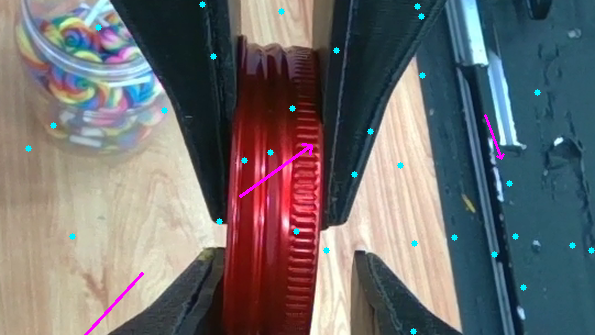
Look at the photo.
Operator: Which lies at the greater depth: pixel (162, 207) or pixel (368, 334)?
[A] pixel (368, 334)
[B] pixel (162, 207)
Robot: B
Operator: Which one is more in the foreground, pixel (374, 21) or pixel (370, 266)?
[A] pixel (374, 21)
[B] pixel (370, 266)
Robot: A
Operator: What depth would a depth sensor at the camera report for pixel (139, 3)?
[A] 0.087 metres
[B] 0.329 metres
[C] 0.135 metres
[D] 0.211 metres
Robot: A
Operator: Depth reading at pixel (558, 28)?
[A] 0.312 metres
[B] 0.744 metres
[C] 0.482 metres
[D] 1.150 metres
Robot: C
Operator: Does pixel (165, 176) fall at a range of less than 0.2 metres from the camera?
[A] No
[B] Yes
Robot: A
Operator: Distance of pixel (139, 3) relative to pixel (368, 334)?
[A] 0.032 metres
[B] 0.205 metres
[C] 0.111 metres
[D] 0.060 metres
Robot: D
